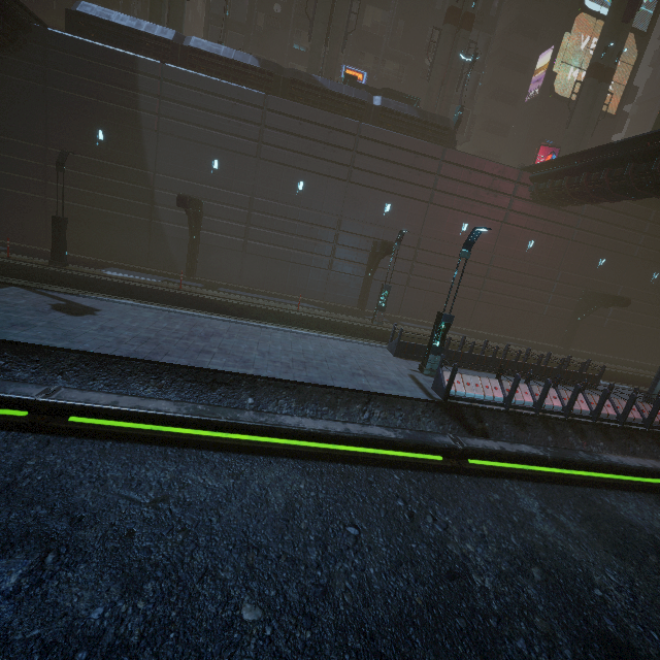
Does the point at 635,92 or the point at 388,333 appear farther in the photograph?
the point at 635,92

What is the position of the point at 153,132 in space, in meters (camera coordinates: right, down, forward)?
(-10.74, -11.99, 20.03)

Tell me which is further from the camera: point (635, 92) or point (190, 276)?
point (635, 92)

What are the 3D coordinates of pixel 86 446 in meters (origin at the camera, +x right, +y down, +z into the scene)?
(-5.16, 2.45, 6.98)

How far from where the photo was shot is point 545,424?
11359 millimetres

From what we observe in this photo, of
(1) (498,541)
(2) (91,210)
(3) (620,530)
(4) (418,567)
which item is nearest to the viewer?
(4) (418,567)

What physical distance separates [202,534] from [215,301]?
42.6 ft

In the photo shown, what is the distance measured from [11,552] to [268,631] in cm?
383

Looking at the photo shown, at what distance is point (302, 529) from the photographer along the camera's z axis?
614 centimetres

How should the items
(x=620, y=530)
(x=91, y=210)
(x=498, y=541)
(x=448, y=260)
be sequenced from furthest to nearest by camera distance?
(x=448, y=260) > (x=91, y=210) > (x=620, y=530) > (x=498, y=541)

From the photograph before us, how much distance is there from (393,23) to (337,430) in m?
37.1

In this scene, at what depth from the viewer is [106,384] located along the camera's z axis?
8.61 metres

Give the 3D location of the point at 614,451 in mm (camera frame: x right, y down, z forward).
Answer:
(9961, 4248, 11570)

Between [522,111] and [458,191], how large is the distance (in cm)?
2002

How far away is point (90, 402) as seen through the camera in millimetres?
7234

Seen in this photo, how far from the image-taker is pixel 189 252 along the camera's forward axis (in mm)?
21688

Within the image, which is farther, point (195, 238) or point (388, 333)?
point (195, 238)

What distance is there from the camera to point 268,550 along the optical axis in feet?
18.4

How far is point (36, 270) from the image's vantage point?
1534 centimetres

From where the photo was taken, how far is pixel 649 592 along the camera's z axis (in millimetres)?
6461

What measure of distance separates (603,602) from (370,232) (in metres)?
21.0

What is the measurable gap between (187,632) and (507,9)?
53313 millimetres

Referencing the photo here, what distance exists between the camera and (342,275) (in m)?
24.0
